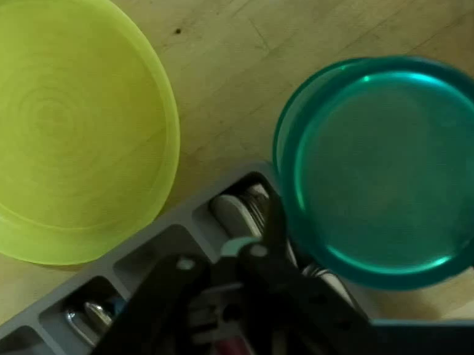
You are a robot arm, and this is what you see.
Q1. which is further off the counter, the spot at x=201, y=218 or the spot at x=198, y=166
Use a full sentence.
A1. The one that's higher is the spot at x=201, y=218.

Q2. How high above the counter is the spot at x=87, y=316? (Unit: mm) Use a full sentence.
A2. Measured up from the counter, the spot at x=87, y=316 is at 28 mm.

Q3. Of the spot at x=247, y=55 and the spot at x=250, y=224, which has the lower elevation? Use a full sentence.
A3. The one that's lower is the spot at x=247, y=55.

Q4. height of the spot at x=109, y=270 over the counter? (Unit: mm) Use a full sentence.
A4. Relative to the counter, the height of the spot at x=109, y=270 is 46 mm.

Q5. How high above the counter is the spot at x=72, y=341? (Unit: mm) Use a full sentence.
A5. Relative to the counter, the height of the spot at x=72, y=341 is 37 mm.

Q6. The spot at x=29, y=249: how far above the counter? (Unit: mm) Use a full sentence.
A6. The spot at x=29, y=249 is 17 mm above the counter.

